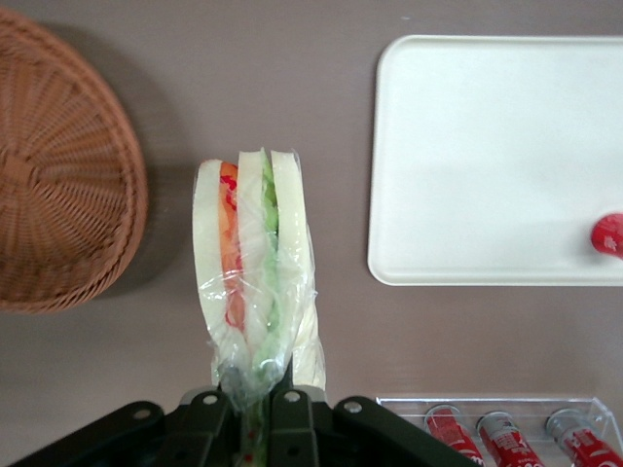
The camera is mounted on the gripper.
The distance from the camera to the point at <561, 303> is 468 mm.
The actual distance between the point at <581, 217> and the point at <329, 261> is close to 295 mm.
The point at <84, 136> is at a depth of 381 mm.
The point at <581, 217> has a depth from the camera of 433 mm.
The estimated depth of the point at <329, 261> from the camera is 448 mm.
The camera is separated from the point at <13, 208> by 406 mm.
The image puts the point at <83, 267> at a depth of 418 mm.
